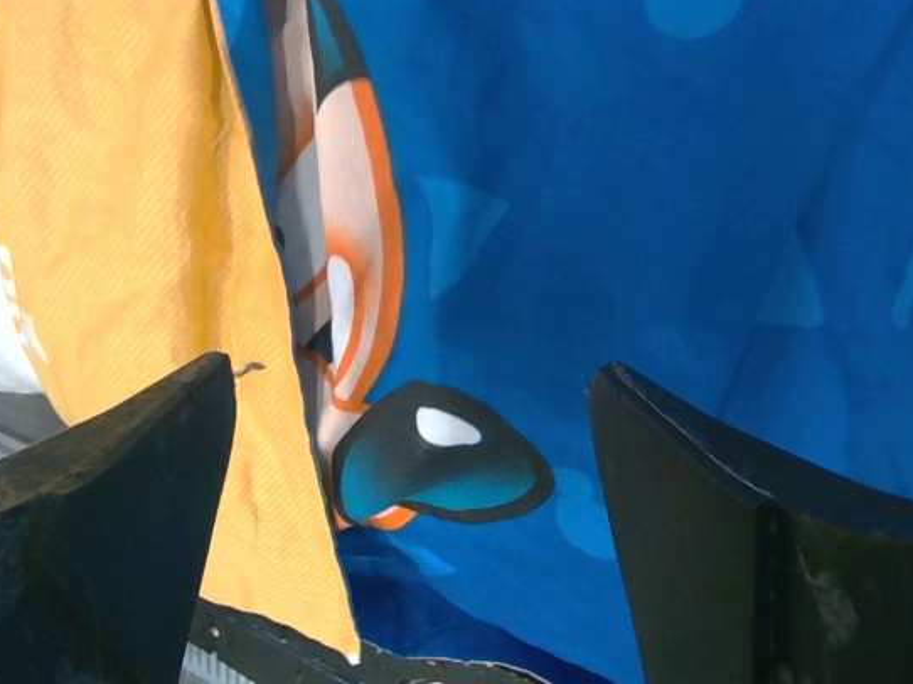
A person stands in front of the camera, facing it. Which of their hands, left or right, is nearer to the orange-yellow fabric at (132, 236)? right
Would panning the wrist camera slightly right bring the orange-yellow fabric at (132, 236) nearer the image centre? no
